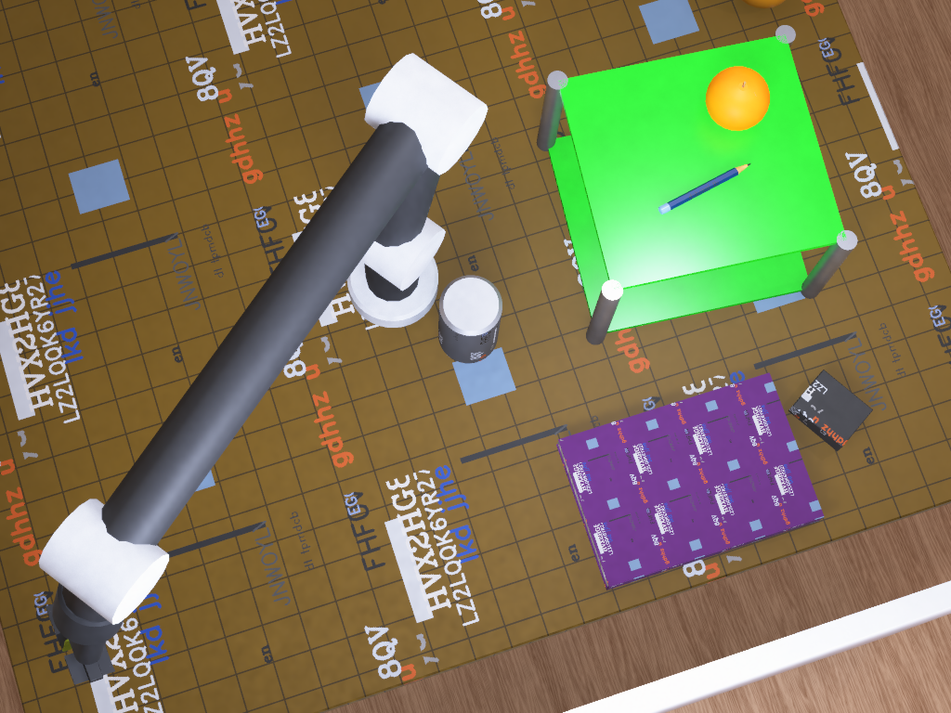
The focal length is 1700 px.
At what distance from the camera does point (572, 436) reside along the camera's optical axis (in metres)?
1.83

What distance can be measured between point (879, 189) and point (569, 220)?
359 mm

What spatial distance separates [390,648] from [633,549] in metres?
0.28

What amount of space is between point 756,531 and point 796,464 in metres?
0.09

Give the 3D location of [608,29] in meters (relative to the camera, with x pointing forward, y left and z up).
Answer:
(1.988, -0.155, 0.382)

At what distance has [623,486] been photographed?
1.82 metres

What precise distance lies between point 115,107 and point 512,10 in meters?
0.47

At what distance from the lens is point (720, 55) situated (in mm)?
1795

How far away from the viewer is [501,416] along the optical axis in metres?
1.87

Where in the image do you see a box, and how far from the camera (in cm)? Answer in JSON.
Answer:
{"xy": [830, 410], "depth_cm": 185.3}

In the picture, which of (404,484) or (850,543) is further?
(850,543)

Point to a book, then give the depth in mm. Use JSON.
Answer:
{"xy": [688, 481], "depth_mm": 1826}

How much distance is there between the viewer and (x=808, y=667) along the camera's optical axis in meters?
2.67

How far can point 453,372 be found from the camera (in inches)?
73.91

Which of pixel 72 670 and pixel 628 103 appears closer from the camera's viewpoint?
pixel 72 670

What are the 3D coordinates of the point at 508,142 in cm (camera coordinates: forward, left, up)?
(194.8, -3.8, 24.5)

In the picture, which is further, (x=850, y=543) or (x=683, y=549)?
(x=850, y=543)

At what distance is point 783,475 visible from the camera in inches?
72.08

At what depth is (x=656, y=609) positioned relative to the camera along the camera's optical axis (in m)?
2.69
